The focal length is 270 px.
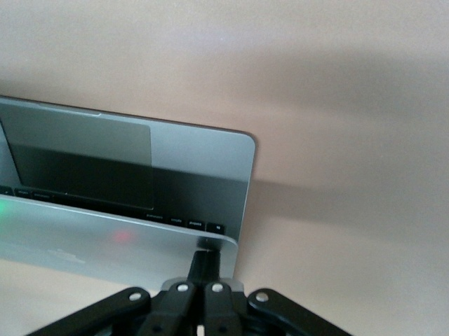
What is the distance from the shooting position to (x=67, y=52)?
0.20 m

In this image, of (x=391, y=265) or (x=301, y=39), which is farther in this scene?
(x=391, y=265)

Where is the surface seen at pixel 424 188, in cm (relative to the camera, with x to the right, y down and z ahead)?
(16.0, 1.6, 21.7)

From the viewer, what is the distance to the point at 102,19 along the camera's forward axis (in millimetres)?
189

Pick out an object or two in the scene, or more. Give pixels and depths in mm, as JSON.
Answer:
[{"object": "trackpad", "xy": [78, 151], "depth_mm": 236}]

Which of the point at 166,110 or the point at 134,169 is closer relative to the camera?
the point at 166,110

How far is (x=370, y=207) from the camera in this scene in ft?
0.76

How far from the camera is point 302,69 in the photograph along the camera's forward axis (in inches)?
7.34

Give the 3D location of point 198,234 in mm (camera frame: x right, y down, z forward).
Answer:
(-17, 39, 162)

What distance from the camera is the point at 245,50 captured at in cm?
18.6

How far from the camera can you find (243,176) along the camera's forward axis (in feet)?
0.74

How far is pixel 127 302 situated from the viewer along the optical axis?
10.5 cm

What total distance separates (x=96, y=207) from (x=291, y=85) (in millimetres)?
212

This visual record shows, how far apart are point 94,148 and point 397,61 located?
23.9 centimetres

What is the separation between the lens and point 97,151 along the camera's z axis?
0.23 metres

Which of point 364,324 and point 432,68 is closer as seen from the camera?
point 432,68

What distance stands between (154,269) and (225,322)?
128 millimetres
